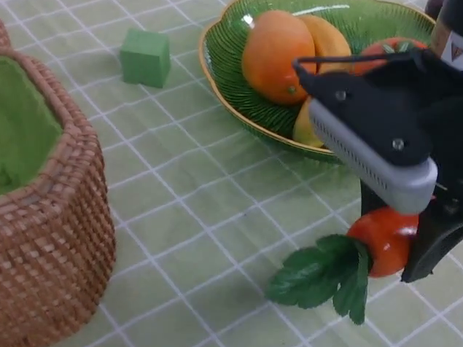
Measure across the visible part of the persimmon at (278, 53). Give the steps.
True span ≈ 8.2 cm
Endpoints: (270, 100), (286, 11)
Span in pixels = √((286 - 270)² + (100 - 11)²) = 90 px
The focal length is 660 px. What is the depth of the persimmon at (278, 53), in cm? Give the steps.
Depth = focal length · true span / span in pixels = 660 · 8.2 / 90 = 60.1 cm
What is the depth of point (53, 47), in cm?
64.7
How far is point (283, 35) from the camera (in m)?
0.56
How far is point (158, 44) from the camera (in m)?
0.60
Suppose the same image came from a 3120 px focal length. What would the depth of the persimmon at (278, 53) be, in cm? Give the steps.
Depth = focal length · true span / span in pixels = 3120 · 8.2 / 90 = 284.3 cm
